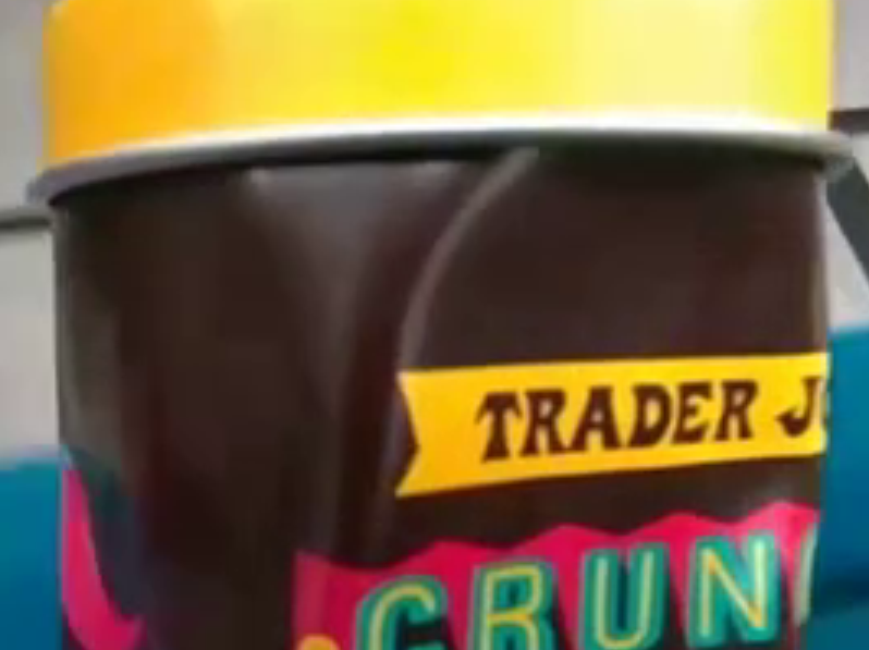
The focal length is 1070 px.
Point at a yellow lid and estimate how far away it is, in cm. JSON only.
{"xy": [442, 27], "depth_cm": 5.7}
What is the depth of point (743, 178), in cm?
6.2
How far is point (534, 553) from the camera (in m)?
0.061
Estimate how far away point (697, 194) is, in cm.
6.1
